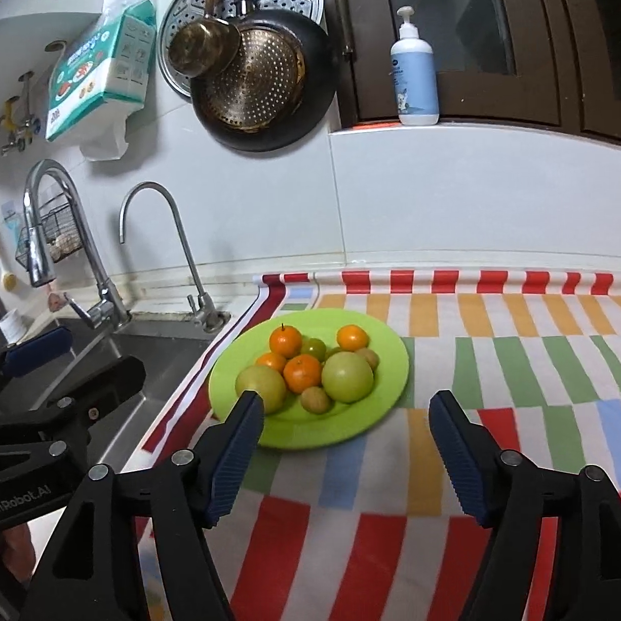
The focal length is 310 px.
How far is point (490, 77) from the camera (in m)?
0.34
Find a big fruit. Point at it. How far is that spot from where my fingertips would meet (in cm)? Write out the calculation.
Where the fingertips would meet: at (349, 397), depth ≈ 12.9 cm
Big fruit: at (346, 373), depth ≈ 28.4 cm
Forward = object depth - fingertip depth = 28.4 - 12.9 = 15.5 cm
Right of the fingertips ≈ -0.1 cm
Down from the fingertips ≈ 2.0 cm
Distance = √(forward² + right² + down²) = √(15.5² + (-0.1)² + 2.0²) = 15.6 cm
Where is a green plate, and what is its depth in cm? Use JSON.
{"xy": [292, 427], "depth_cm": 26.9}
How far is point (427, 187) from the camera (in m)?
0.41
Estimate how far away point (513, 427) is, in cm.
24.6
